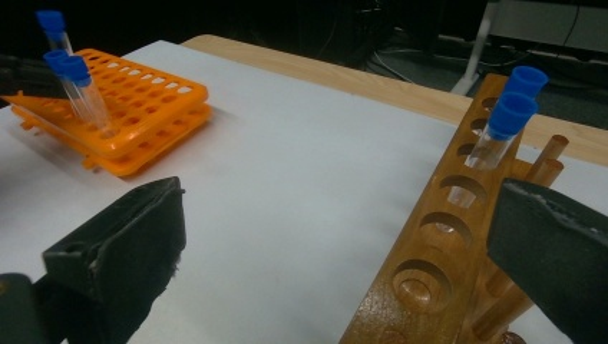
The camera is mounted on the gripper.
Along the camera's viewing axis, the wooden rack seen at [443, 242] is 14.3 centimetres out.
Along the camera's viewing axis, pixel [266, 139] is 33.7 centimetres out.
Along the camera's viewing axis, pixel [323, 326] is 19.6 centimetres out.
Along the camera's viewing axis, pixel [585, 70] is 155.3 centimetres out.
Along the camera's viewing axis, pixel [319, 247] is 23.7 centimetres out.
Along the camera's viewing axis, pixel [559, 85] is 149.0 centimetres out.
